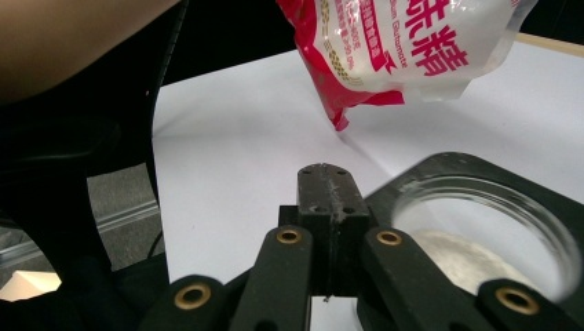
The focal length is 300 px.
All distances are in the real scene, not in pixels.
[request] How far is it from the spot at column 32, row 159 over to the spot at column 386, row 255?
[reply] It's about 36.5 cm.
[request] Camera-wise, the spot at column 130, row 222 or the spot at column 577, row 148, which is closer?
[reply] Should be the spot at column 577, row 148.
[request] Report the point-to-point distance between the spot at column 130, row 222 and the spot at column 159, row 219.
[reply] approx 12.5 cm
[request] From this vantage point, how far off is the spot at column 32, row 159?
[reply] Roughly 29.8 cm.
